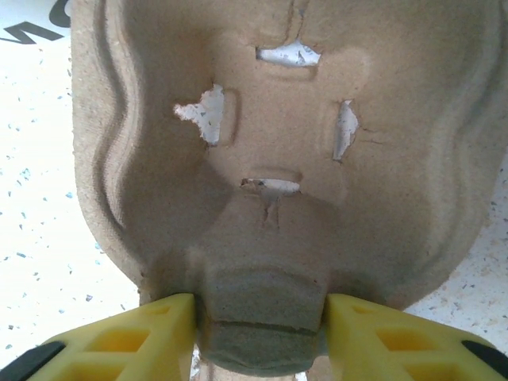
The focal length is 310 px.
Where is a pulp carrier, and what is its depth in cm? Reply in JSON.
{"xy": [278, 159], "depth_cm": 11.6}
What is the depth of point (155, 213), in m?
0.09
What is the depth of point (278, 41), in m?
0.10
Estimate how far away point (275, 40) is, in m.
0.10
